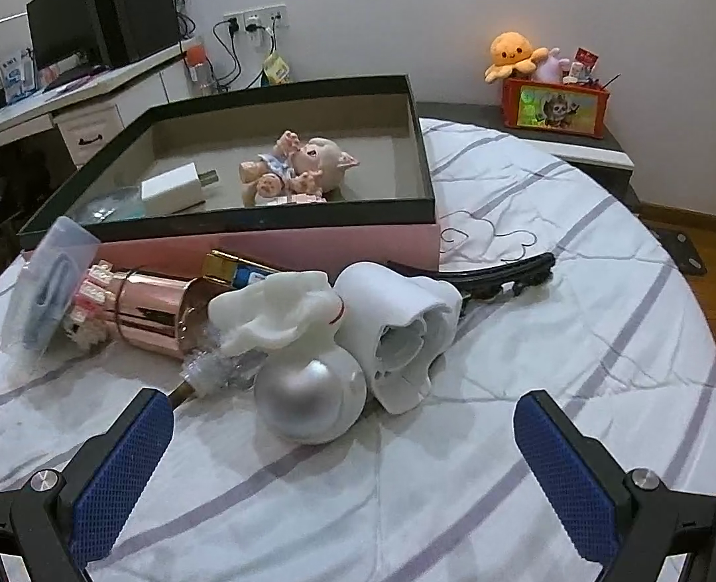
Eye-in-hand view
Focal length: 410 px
the silver ball near (302, 398) depth value: 147 mm
Distance (the orange plush near (515, 53), the red box near (555, 106)): 195 mm
depth to the rose-gold cylinder near (154, 311): 182 mm
the white holder near (402, 341) distance from lens: 169 mm
